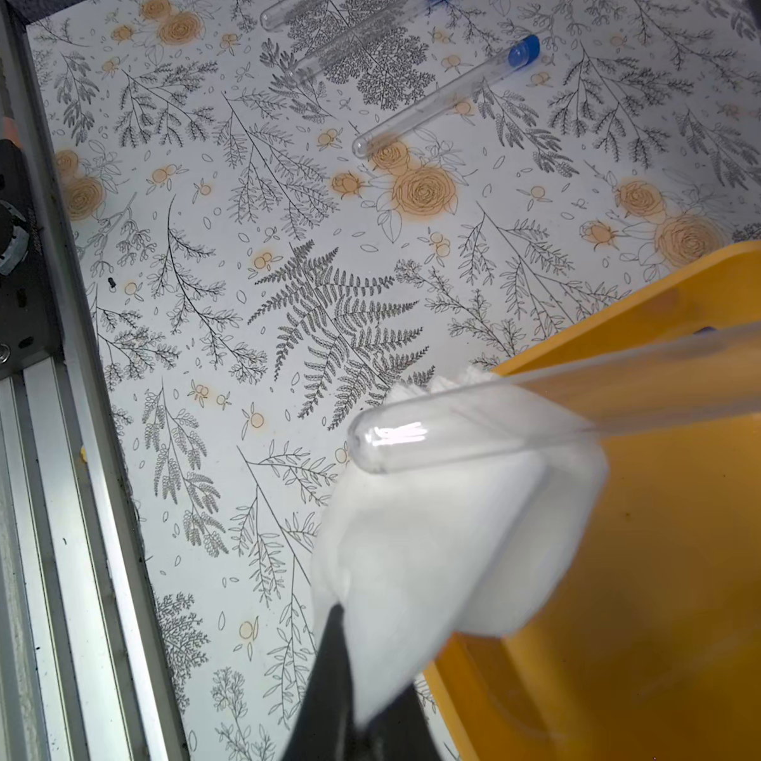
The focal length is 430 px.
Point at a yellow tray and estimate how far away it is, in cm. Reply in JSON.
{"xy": [747, 622], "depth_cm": 20.3}
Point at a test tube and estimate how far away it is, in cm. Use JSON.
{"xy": [519, 56], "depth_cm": 31.9}
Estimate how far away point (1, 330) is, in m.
0.291
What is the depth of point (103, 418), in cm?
27.6
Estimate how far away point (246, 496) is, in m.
0.248
